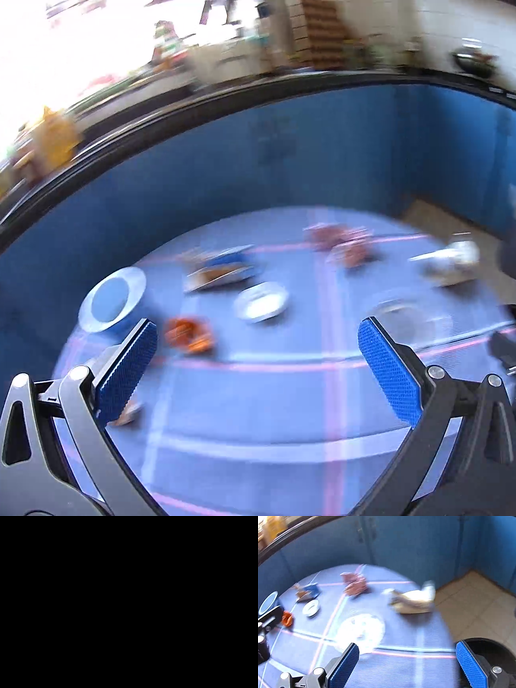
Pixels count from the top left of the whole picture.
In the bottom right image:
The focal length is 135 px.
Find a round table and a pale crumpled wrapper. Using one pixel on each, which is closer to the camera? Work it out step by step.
Round table: at (385, 681), depth ≈ 15.7 cm
Pale crumpled wrapper: at (414, 601), depth ≈ 21.0 cm
Depths: 15.7 < 21.0
Closer: round table
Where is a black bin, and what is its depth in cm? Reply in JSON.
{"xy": [495, 654], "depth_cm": 25.4}
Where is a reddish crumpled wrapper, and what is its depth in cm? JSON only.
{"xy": [355, 584], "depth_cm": 27.0}
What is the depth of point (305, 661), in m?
0.172
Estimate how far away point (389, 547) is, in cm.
62.9
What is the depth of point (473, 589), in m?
1.156
